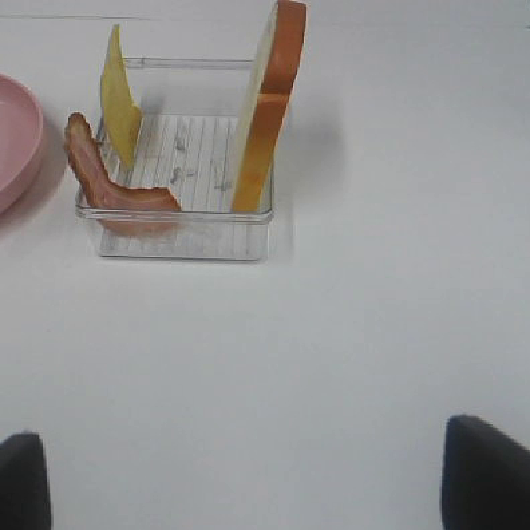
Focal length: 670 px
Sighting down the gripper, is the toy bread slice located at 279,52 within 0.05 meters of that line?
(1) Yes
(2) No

2

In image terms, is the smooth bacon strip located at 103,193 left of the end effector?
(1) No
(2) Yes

2

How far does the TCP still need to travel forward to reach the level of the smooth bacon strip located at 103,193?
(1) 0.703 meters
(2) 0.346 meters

2

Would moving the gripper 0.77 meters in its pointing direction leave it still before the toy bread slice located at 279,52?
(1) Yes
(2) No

2

